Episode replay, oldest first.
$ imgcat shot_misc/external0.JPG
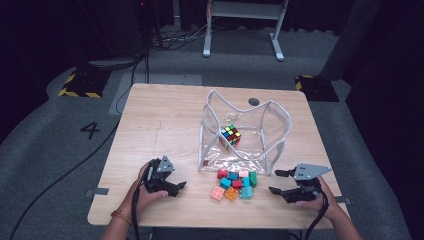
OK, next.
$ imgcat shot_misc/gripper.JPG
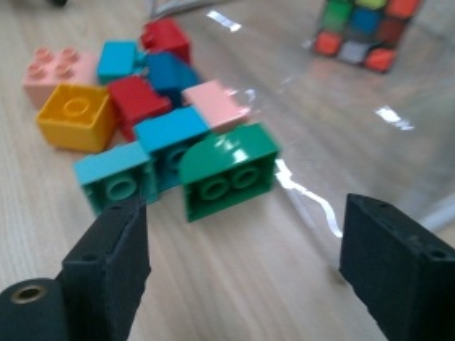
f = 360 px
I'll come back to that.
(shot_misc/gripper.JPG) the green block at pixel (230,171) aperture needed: 0.046 m
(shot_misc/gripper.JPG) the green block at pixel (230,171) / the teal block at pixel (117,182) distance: 0.051 m
